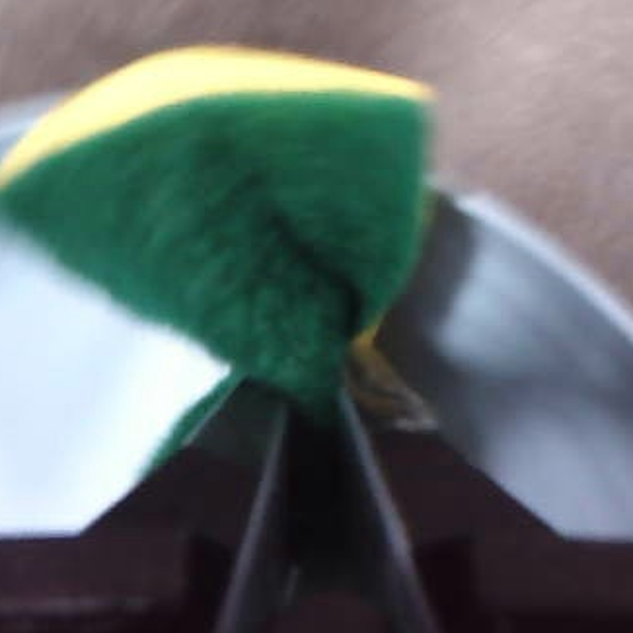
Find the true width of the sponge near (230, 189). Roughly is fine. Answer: 6 cm
